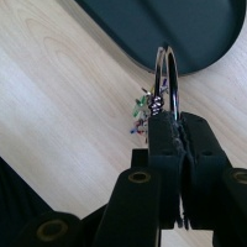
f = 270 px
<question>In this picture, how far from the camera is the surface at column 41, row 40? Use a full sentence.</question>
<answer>The surface at column 41, row 40 sits 33.1 cm from the camera.</answer>
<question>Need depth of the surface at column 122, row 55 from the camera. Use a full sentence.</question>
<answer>The surface at column 122, row 55 has a depth from the camera of 32.3 cm.</answer>
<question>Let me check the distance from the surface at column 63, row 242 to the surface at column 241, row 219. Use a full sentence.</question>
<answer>The surface at column 63, row 242 and the surface at column 241, row 219 are 3.8 cm apart.</answer>
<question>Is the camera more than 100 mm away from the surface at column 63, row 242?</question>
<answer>No</answer>
